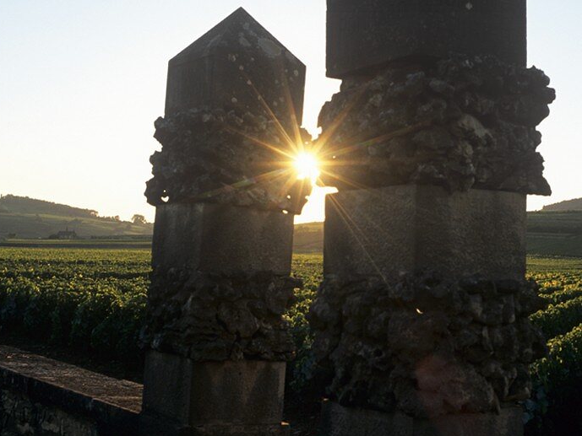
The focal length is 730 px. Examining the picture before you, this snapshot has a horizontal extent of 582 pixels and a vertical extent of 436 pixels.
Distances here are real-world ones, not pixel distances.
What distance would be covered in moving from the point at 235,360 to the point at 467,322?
2271 mm

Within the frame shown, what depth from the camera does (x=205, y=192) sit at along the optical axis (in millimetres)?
4941

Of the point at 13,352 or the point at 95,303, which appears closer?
the point at 13,352

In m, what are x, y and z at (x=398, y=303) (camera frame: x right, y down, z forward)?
(0.46, 0.36, 3.05)

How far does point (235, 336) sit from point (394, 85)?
2361mm

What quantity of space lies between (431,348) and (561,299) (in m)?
21.0

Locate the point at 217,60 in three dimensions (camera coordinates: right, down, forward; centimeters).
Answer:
(-50, -109, 513)

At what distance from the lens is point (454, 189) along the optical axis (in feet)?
10.0

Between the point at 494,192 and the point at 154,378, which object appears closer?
the point at 494,192

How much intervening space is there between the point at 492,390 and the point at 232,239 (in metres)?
2.41

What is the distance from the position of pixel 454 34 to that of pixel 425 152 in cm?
59

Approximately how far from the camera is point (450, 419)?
3023mm

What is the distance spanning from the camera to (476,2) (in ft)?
10.7

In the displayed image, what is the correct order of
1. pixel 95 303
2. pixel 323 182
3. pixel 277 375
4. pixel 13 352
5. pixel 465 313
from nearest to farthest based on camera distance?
pixel 465 313 < pixel 323 182 < pixel 277 375 < pixel 13 352 < pixel 95 303

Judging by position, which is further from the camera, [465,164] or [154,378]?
[154,378]

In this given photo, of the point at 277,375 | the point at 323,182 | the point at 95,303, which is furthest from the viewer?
the point at 95,303

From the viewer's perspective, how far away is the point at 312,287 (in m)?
22.2

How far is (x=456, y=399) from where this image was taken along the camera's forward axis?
293 centimetres

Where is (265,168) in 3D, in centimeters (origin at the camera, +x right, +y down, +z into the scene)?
(-18, -35, 522)

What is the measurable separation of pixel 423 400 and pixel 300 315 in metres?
11.0

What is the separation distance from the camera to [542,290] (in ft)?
84.6

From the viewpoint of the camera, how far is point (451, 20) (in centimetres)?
322

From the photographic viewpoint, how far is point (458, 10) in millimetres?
3236
